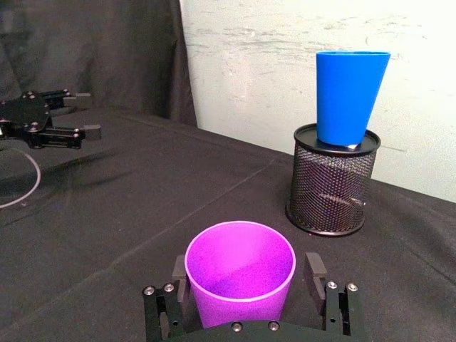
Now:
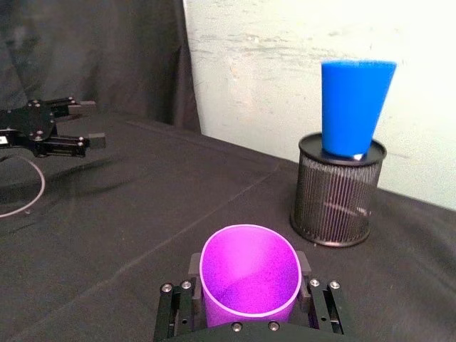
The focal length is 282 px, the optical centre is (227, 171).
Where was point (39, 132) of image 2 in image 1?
[34, 123]
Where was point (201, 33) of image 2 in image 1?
[197, 27]
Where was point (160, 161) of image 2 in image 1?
[157, 154]
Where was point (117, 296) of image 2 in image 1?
[114, 284]
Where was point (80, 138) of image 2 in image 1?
[76, 130]
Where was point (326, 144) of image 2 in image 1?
[321, 135]
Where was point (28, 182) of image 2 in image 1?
[25, 175]
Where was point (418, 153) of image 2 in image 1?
[413, 146]
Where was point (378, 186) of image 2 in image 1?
[372, 177]
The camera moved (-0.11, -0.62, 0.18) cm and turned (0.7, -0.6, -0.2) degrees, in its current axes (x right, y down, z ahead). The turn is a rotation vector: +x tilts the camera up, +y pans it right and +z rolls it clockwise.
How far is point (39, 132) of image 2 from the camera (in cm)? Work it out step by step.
Same point in image 1: (34, 123)
Lens distortion: small
Without the rotation = (34, 123) rotated by (-0.7, 0.6, 0.2) degrees = (39, 126)
Shift in y = 126 − 132 = -6 px, too small to triangulate
Depth by eye ≈ 31.5 cm
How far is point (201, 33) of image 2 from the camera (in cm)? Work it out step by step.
Same point in image 1: (197, 27)
Lens distortion: small
Without the rotation = (197, 27) rotated by (-0.7, 0.6, 0.2) degrees = (201, 31)
Shift in y = 31 − 33 = -2 px, too small to triangulate
Depth by eye ≈ 90.0 cm
